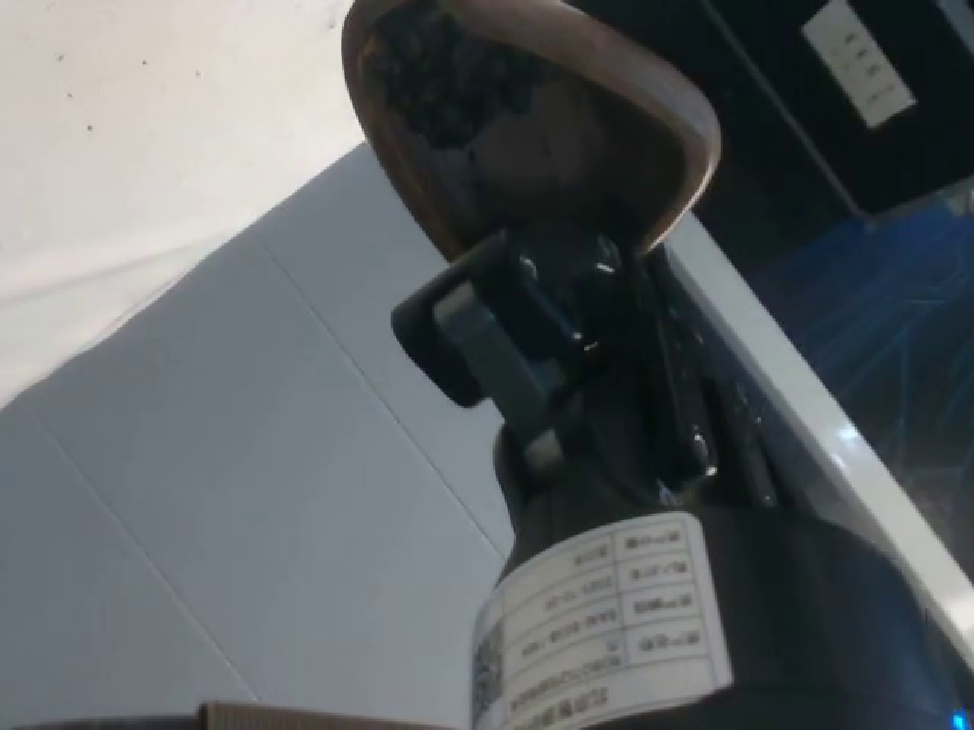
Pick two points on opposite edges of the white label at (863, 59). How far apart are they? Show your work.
Actual size ≈ 11.5 cm
Endpoints: (836, 78), (878, 49)
Size in pixels = √((878 − 836)² + (78 − 49)²) = 51 px
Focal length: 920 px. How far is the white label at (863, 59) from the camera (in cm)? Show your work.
Distance = focal length × actual size / size in pixels = 920 × 11.5 / 51 = 207.5 cm
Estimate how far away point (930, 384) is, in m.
2.36
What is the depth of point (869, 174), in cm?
224.9
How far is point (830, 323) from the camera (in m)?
2.32
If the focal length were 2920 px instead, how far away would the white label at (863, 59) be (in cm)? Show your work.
Distance = focal length × actual size / size in pixels = 2920 × 11.5 / 51 = 658.4 cm
